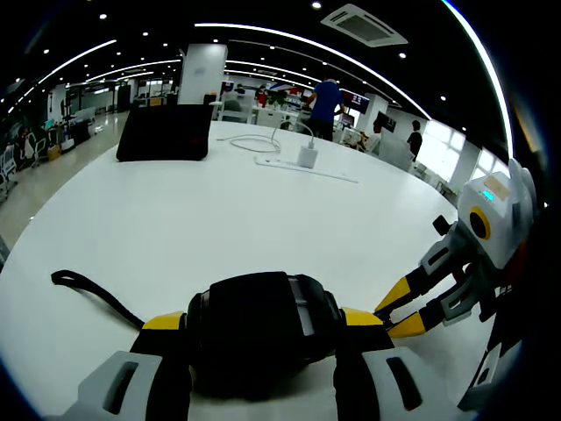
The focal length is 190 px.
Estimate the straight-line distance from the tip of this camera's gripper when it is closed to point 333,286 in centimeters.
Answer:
9.7

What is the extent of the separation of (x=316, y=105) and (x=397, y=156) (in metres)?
1.59

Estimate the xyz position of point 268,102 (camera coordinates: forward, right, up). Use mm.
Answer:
(3112, -36, 2358)

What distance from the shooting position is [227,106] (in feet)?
8.05

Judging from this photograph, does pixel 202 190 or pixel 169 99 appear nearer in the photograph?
pixel 202 190

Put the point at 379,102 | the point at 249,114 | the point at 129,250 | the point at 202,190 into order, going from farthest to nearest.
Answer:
the point at 379,102
the point at 249,114
the point at 202,190
the point at 129,250

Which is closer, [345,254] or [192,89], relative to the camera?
[345,254]

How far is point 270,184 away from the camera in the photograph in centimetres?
34.1

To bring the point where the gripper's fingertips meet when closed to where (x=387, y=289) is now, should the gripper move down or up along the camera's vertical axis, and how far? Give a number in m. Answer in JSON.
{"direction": "down", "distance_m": 0.028}

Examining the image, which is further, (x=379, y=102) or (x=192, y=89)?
(x=379, y=102)

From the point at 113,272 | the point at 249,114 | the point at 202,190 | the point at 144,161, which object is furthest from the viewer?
the point at 249,114

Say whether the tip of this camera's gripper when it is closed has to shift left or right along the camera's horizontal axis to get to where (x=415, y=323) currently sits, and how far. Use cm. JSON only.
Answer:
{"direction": "right", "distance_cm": 13.0}

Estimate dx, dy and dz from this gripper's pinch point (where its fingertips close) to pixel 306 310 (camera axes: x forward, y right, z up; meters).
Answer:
(-0.046, 0.011, 0.022)

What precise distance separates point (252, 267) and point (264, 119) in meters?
3.28

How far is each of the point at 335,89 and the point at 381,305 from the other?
9.899 feet

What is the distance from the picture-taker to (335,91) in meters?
2.17

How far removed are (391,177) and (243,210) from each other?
782 millimetres

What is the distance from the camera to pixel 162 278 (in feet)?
0.49

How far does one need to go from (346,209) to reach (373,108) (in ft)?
20.84

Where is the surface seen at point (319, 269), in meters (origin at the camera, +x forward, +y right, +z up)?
(0.202, 0.056, -0.054)

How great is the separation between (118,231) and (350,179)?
21.19 inches

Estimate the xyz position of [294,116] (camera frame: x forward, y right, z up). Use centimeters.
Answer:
(282.7, 40.7, 183.2)

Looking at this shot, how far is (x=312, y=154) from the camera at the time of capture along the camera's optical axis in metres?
0.45

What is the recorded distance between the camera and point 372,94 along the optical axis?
4326 millimetres

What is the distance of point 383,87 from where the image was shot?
358.3cm

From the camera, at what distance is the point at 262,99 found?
3.26 meters

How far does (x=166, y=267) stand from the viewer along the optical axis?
15.9 cm
